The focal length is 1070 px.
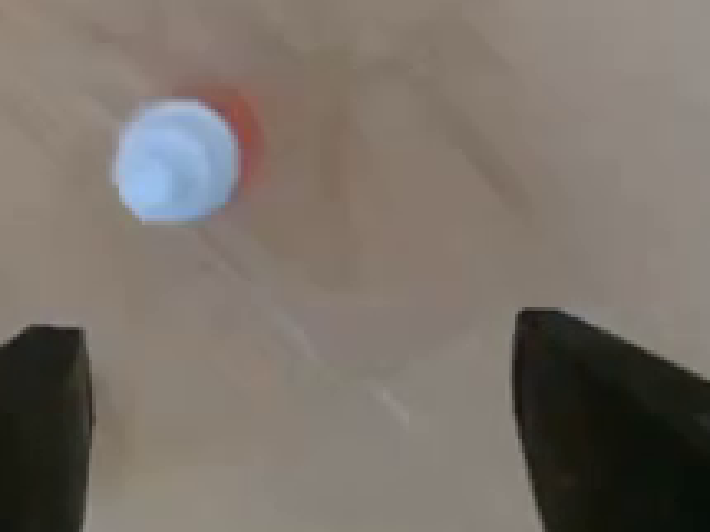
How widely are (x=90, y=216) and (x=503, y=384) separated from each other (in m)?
0.077

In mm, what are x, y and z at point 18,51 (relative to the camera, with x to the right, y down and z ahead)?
(-59, -37, 178)

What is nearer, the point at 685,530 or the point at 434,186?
the point at 685,530

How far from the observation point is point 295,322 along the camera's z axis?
0.190 m

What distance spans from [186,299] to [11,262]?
0.107 feet

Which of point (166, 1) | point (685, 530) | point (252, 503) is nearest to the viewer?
point (685, 530)

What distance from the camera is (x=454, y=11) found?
0.175 meters

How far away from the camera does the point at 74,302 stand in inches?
7.48

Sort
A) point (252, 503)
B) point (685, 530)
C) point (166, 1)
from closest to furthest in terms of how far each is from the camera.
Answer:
point (685, 530)
point (166, 1)
point (252, 503)

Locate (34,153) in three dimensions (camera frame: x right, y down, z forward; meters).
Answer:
(-0.057, -0.020, 0.183)

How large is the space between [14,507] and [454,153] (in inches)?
4.73

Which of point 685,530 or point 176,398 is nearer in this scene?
point 685,530

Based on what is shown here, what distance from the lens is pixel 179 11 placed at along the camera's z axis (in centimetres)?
17.6

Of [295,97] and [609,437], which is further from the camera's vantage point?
[295,97]

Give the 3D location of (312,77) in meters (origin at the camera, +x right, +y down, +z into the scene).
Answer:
(-0.008, -0.032, 0.178)

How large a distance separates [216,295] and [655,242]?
2.92 inches

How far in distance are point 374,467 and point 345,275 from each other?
0.035 m

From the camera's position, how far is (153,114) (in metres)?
0.151

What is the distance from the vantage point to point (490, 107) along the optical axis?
17.9 centimetres

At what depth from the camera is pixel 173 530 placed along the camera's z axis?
0.200m

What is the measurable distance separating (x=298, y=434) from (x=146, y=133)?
70mm

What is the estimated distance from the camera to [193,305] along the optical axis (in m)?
0.189

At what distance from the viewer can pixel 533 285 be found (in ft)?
0.613
